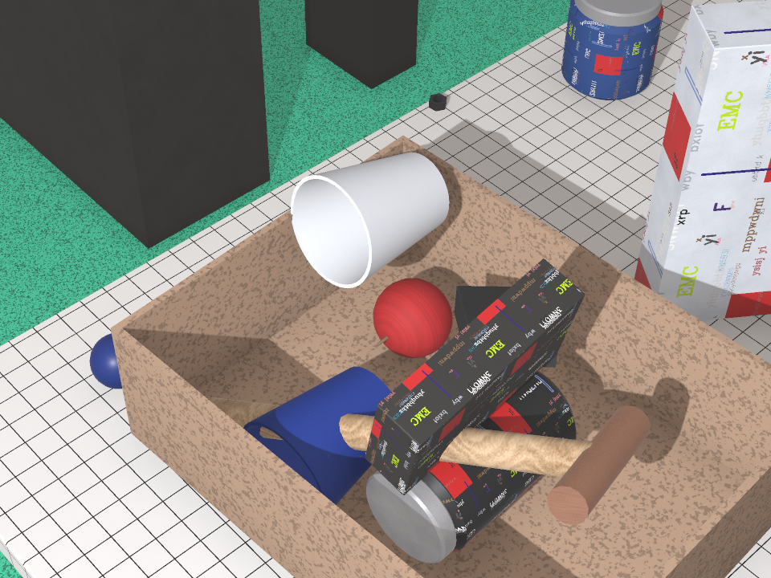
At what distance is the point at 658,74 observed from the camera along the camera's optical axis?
1.36 m

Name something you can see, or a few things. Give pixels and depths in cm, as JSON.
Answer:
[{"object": "box", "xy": [471, 375], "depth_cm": 85.8}, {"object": "nut", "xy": [438, 102], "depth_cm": 132.9}]

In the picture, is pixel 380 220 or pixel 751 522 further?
pixel 380 220

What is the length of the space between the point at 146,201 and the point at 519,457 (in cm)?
152.1

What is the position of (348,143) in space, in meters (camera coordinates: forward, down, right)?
(2.573, -0.277, -0.071)

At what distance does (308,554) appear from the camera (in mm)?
911

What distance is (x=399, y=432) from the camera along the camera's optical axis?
84.1cm

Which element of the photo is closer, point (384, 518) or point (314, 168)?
point (384, 518)

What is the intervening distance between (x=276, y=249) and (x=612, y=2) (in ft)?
1.46

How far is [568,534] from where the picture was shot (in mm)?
978

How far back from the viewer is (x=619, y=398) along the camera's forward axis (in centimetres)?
106.7

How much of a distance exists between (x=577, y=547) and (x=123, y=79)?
4.439 feet

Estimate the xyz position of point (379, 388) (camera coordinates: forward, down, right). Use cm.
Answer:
(97.6, 7.2, -0.4)

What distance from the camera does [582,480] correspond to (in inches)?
32.17

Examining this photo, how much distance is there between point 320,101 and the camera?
2660mm

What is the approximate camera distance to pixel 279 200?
122.6 cm

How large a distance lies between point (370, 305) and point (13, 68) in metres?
1.51

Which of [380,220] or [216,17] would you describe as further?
[216,17]
